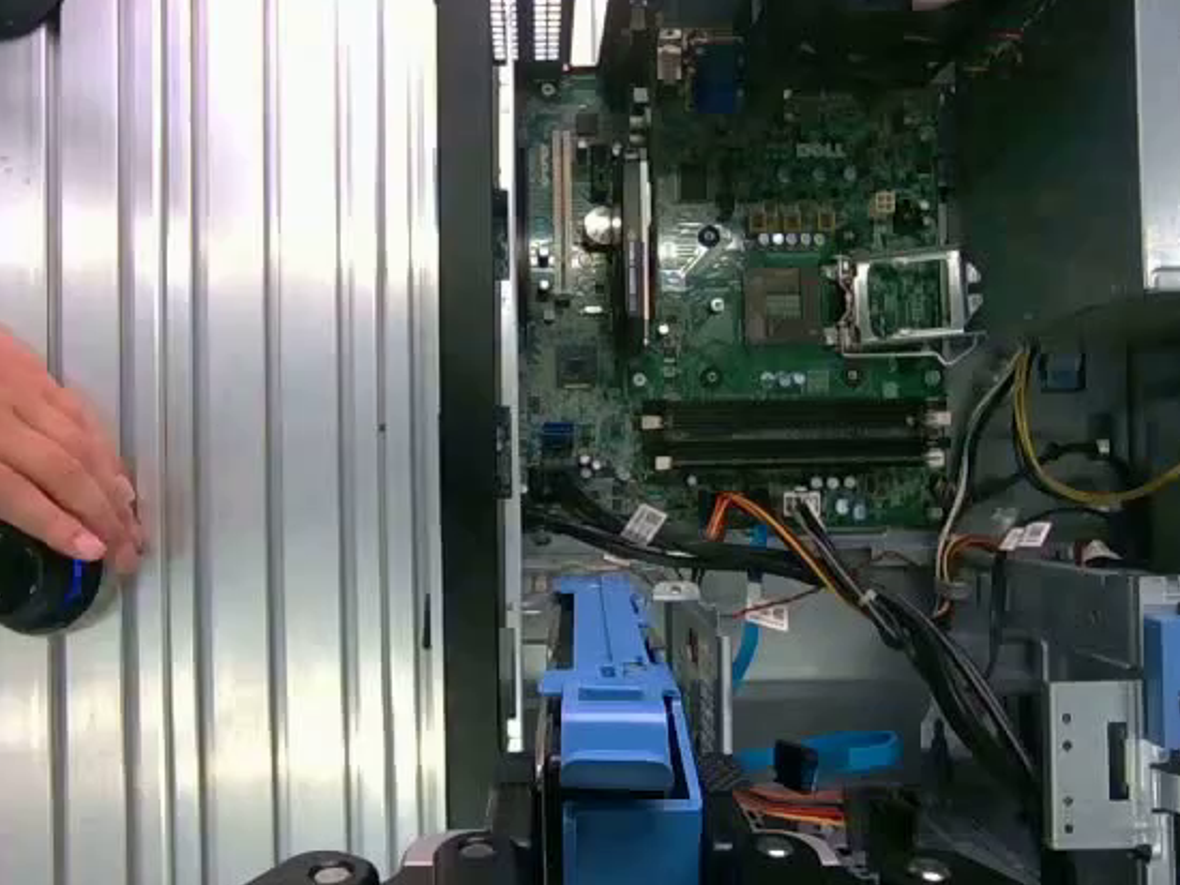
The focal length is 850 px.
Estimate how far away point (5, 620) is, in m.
0.408
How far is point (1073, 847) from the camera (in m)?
0.303
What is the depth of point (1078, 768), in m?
0.303
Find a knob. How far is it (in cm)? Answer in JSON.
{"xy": [18, 581], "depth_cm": 40.5}
